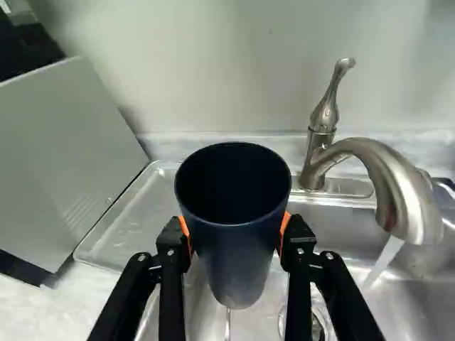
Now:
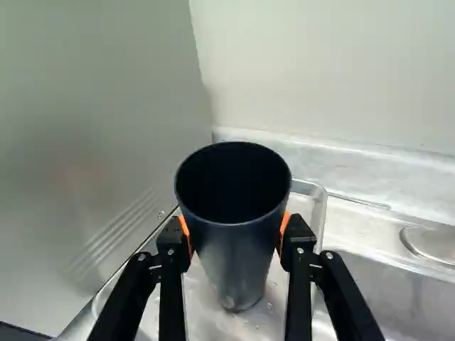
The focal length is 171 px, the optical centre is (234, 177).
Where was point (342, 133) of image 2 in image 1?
[221, 127]
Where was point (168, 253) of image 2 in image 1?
on the gripper
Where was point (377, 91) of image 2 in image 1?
[226, 101]
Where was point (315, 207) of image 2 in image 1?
hidden
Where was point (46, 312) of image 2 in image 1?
[46, 256]
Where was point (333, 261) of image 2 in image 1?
on the gripper
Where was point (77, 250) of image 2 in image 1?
[56, 222]
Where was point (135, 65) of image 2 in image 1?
[67, 114]
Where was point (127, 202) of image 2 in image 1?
[82, 193]
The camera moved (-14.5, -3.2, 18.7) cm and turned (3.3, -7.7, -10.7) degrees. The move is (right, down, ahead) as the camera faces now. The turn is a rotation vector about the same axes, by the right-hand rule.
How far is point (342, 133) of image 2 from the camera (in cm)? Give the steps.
Same point in image 1: (221, 127)
Lens distortion: small
Without the rotation = (221, 127) rotated by (-3.3, 7.7, 10.7) degrees = (252, 138)
Shift in x = 252 - 342 = -90 px
Pixels from centre = 252 - 234 = 18 px
Depth = (focal length × move right - pixels from centre × move ahead) / shift = (171 × (-14.5) - 18 × 18.7) / (-90) = (-2479.5 - 336.6) / (-90) = -2816.1 / (-90) = 31.3 cm
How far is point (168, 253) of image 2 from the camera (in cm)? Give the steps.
Same point in image 1: it moves with the camera, so can't triangulate
Estimated depth ≈ 11.8 cm
